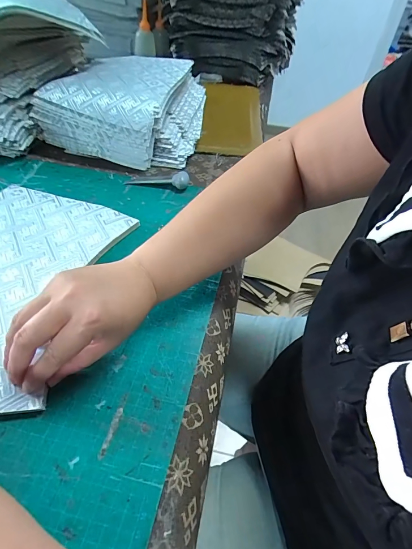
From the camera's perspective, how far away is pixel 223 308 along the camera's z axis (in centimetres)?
35.8

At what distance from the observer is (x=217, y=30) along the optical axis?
0.838 meters

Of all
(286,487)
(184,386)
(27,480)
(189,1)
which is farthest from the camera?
(189,1)

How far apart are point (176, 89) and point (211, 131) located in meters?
0.409

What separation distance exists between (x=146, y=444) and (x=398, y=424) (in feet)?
0.608

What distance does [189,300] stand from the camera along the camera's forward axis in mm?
350

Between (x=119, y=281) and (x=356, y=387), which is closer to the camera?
(x=356, y=387)

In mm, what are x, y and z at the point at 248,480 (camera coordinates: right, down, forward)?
(50, 245, 378)

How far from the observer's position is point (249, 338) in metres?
0.473

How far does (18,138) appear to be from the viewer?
1.728 feet

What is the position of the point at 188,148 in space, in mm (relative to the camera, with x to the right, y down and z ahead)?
(-32, -227, 575)

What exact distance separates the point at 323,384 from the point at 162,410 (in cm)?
13.3

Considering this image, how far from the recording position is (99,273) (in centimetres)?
27.9

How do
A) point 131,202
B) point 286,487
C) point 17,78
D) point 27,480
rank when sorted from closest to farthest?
point 27,480 → point 286,487 → point 131,202 → point 17,78

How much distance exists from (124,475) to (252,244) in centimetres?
23.5

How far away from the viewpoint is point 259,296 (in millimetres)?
1018

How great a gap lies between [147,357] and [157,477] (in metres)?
0.098

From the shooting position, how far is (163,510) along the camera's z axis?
0.723 ft

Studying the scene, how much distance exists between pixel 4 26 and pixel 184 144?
1.004 feet

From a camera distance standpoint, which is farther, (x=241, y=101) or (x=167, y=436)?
(x=241, y=101)

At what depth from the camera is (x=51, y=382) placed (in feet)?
0.869

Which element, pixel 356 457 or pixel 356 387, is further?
pixel 356 387

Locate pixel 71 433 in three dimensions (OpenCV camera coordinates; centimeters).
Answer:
(-10.5, 12.5, 24.9)
